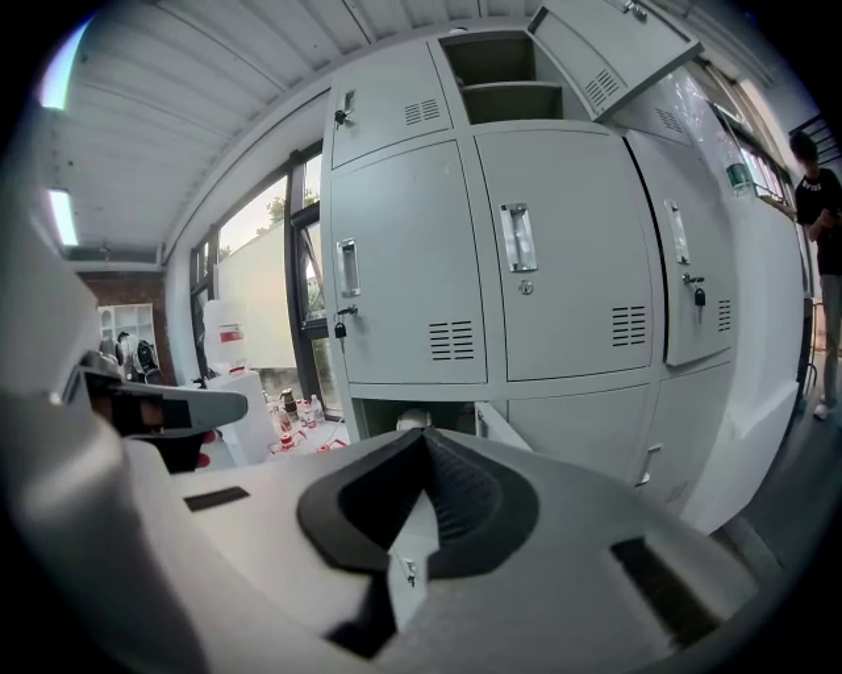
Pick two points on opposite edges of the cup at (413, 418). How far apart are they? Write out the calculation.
Actual size: about 7.5 cm
Opposite edges: (397, 421), (430, 416)
Apparent size = sqrt((430 - 397)^2 + (421 - 416)^2) = 33 px
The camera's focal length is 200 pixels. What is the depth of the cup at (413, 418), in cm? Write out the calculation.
Depth = focal length * actual size / apparent size = 200 * 7.5 / 33 = 45.5 cm
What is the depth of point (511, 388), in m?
0.29
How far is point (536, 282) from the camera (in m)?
0.27
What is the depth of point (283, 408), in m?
1.20
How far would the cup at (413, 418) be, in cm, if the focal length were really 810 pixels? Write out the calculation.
Depth = focal length * actual size / apparent size = 810 * 7.5 / 33 = 184.1 cm
